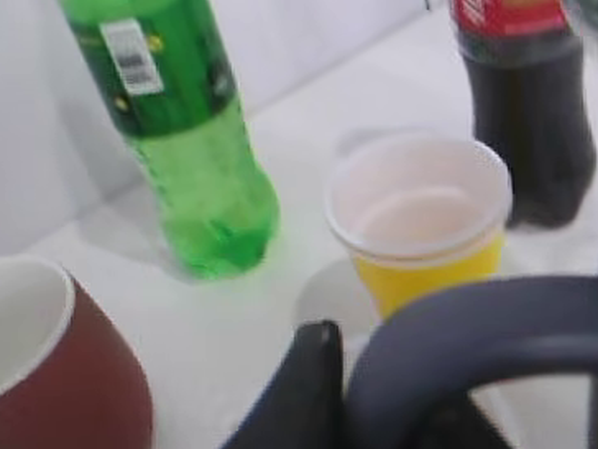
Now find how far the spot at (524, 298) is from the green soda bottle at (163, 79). 27.9 cm
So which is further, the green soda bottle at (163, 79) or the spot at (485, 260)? The green soda bottle at (163, 79)
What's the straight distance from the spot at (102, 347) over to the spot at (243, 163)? 12.0 cm
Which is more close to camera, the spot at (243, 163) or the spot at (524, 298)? The spot at (524, 298)
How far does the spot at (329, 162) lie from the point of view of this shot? 48.0 cm
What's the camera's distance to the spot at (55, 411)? 29.4 cm
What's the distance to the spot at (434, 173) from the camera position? 33.5 cm
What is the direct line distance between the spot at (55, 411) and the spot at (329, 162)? 23.6 cm
